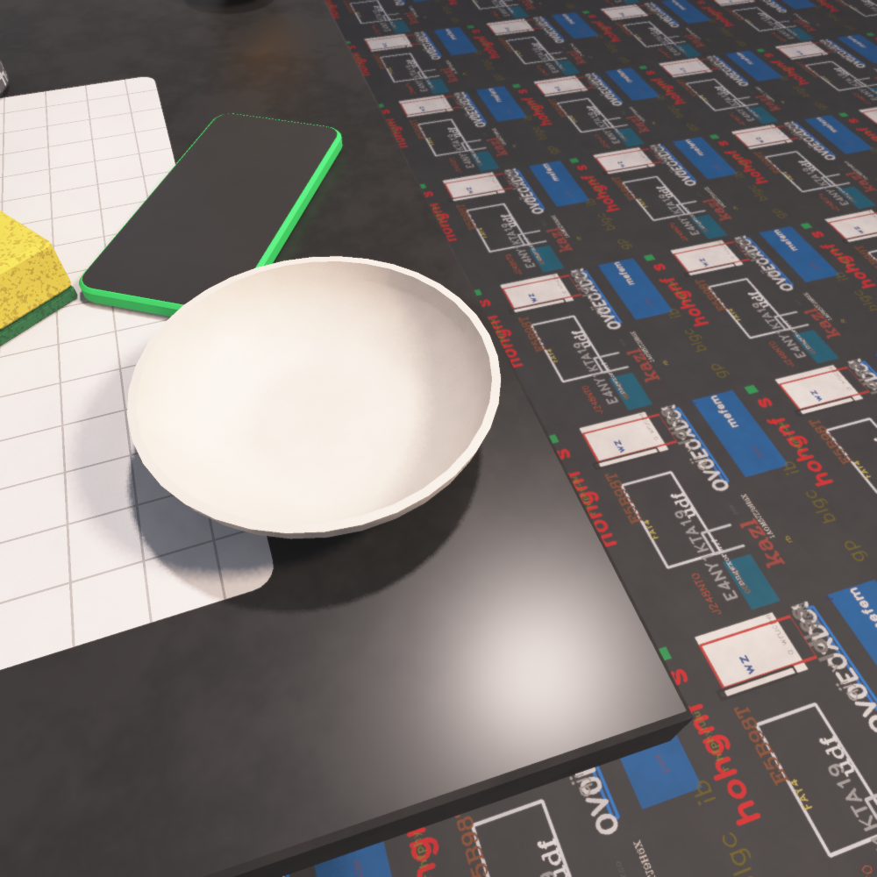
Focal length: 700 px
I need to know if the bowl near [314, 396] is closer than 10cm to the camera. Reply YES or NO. NO
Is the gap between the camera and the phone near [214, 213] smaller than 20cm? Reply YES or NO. NO
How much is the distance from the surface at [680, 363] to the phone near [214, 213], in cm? 112.8cm
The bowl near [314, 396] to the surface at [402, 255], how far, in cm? 9.8cm
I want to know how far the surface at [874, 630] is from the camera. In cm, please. 100.0cm
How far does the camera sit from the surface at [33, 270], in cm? 28.8cm
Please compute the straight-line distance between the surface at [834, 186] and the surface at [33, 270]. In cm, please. 185.5cm
